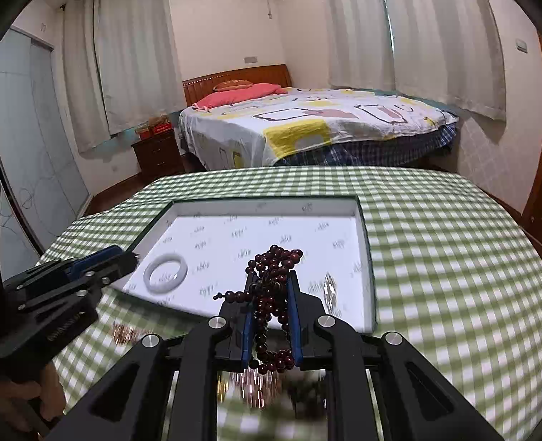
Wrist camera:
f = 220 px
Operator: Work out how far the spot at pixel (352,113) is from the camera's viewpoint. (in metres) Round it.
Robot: 0.8 m
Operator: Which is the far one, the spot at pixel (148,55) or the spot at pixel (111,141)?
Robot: The spot at pixel (111,141)
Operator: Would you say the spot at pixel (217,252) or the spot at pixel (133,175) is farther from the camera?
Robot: The spot at pixel (133,175)
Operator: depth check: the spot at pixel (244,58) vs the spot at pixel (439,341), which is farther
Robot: The spot at pixel (244,58)
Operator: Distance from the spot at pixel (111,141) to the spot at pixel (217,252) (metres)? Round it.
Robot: 2.6 m
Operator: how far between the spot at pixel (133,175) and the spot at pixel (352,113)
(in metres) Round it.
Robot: 2.5 m
